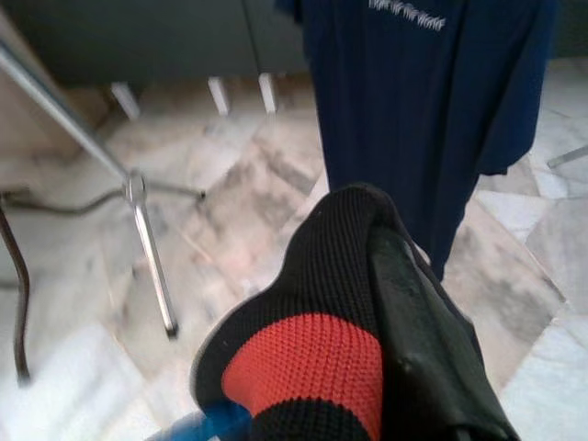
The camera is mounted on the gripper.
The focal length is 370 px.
Question: Along the viewing direction, how far away is the navy shirt seen at 432,102? Roughly is fine. Spell it out.
Answer: fifty-one centimetres

Question: distance from camera to the point at 26,70? Roughly is fine. Spell it out.
Answer: sixty centimetres

Question: If I'm looking through this camera, how far away is the point at 352,215? Roughly is fine. Spell it out.
Answer: seven centimetres

Question: Measure how far the point at 330,164 and the navy shirt seen at 432,102 are from each other. Roughly is fine. Spell it out.
Answer: thirty-three centimetres

Question: Measure the point at 26,70 to the point at 501,59, straight line. Roughly is fine. Spell it out.
Answer: seventy centimetres

